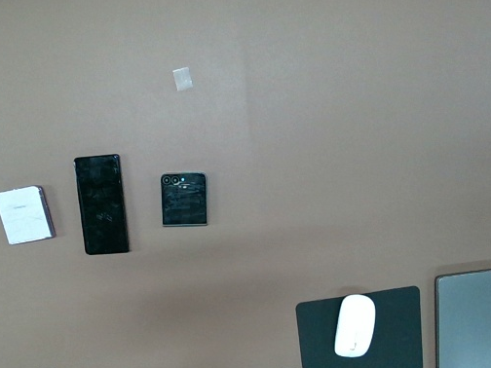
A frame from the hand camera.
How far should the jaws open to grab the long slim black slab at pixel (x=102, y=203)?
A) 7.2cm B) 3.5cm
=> A
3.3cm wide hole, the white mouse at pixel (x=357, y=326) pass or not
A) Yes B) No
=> B
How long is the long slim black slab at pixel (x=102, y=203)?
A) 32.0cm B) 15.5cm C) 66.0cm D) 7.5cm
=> B
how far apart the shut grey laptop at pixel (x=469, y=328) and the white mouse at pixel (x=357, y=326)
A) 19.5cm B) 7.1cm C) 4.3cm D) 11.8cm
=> A
